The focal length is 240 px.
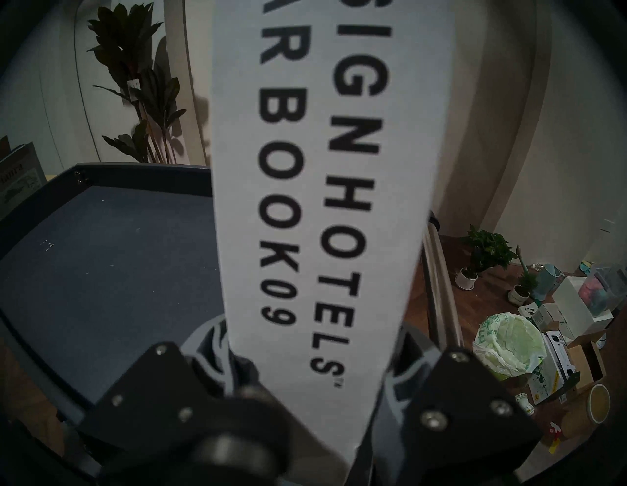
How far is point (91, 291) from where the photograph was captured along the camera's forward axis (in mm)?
244

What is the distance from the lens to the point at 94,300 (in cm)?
23.4

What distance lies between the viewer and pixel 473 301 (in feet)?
4.045

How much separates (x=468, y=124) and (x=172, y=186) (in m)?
1.551

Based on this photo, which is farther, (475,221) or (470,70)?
(475,221)

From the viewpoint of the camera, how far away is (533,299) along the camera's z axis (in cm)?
117.5

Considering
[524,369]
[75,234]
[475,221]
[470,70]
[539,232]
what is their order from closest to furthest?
[75,234] → [524,369] → [470,70] → [539,232] → [475,221]

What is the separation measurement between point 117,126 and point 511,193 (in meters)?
2.935

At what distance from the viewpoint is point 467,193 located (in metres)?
1.487

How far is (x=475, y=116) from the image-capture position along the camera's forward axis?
1.207 m

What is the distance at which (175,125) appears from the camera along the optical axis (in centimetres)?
145.7

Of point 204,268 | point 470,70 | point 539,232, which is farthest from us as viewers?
point 539,232

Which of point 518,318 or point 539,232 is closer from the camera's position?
point 518,318

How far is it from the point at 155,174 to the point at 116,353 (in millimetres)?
325

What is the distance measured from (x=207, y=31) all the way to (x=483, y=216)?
7.159 ft

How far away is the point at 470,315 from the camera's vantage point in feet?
3.835

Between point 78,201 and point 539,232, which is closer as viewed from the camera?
point 78,201

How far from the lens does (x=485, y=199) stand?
147.3cm

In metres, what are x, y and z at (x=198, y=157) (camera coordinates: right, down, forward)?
(-0.823, -0.635, 1.691)

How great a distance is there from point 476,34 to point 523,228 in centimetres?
116.3

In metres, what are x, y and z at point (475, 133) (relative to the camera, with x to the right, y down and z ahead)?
(0.969, -0.649, 1.261)

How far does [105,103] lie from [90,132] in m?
0.410

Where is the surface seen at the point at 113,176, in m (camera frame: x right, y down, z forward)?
(-0.405, -0.138, 0.434)
